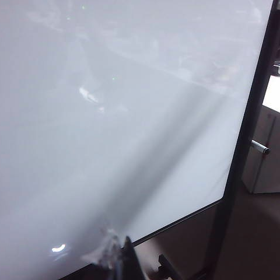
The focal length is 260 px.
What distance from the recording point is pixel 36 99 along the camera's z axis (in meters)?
0.35

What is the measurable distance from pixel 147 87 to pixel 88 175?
17.9 centimetres

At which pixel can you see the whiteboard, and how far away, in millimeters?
(88, 117), 400 millimeters

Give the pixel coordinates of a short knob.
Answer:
(260, 147)

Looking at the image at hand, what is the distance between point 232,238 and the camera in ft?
4.79

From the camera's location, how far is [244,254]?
1374 mm

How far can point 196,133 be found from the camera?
0.55 m

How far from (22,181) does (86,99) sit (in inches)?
5.96

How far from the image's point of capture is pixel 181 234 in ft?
4.82

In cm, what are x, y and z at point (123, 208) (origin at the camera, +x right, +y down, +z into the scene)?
(-3.2, 13.9, 53.7)

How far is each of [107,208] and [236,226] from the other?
4.131ft

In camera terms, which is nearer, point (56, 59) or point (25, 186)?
point (56, 59)

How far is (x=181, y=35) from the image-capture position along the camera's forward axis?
1.387ft

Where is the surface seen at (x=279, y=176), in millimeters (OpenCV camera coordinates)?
(898, 235, 1692)

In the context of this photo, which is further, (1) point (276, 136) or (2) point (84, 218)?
(1) point (276, 136)

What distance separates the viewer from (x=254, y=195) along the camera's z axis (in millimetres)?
1766

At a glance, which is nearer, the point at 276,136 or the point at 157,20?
the point at 157,20

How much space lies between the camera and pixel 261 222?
1564mm

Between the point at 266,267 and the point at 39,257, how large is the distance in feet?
4.04
